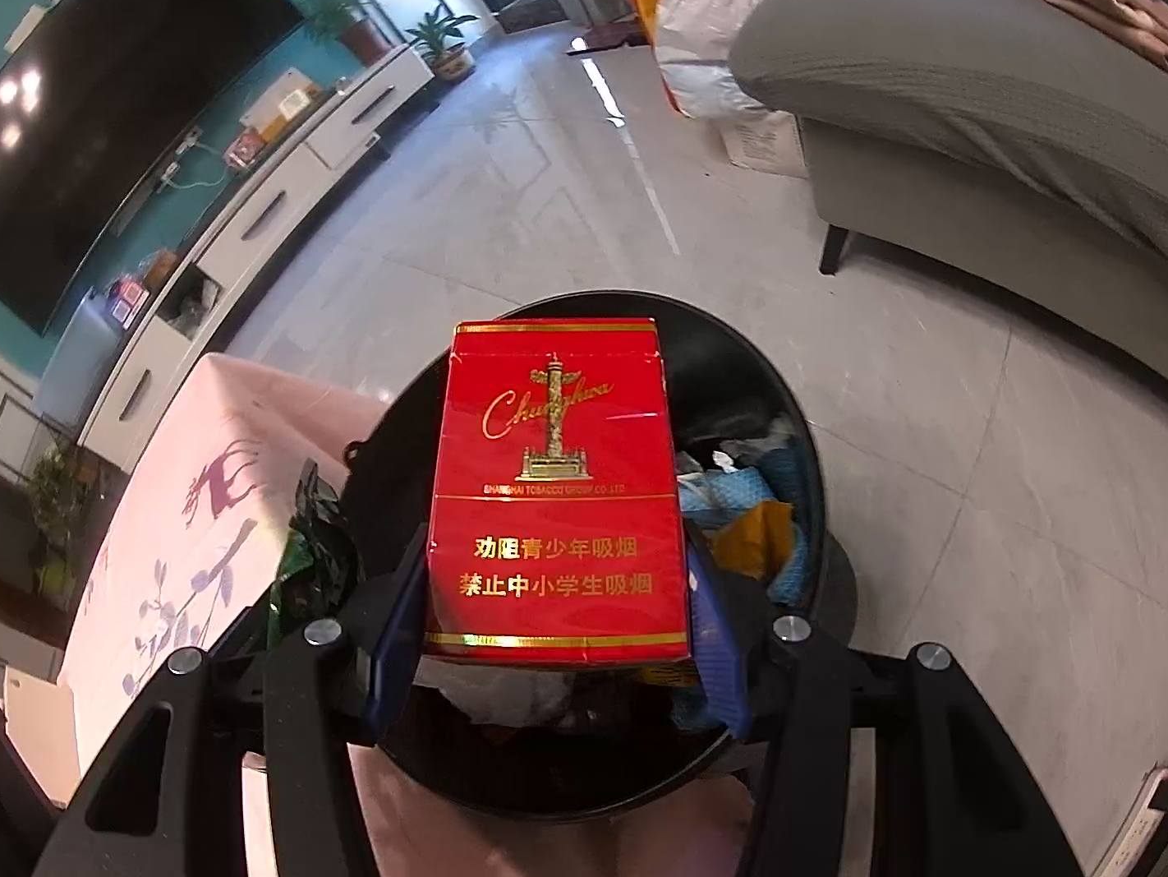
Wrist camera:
Question: i need the depth for the red cigarette pack seen at (x=557, y=529)
Answer: Approximately 106 millimeters

Question: Let's figure out how wide the red cigarette pack seen at (x=557, y=529) is.
Answer: Approximately 54 millimeters

